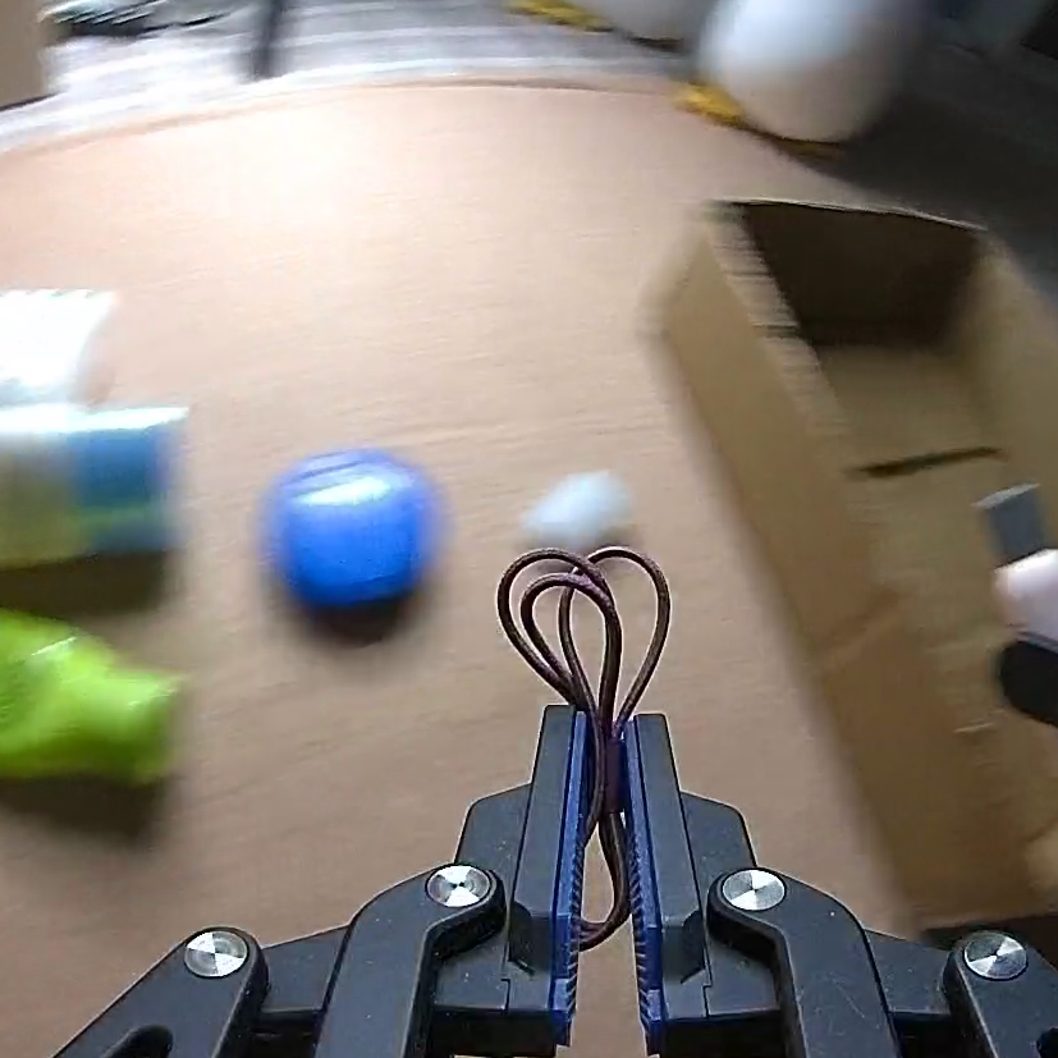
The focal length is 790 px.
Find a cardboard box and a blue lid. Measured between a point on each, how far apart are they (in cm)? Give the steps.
Cardboard box: pixel (871, 370), depth ≈ 36.6 cm
Blue lid: pixel (353, 514), depth ≈ 23.7 cm
Gap across the image ≈ 22.1 cm
Depth gap = 36.6 − 23.7 = 12.9 cm
Straight-line distance = √(gap across the image² + depth gap²) = √(22.1² + 12.9²) = 25.6 cm
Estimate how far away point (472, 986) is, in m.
0.07
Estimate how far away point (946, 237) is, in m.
0.34
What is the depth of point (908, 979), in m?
0.06
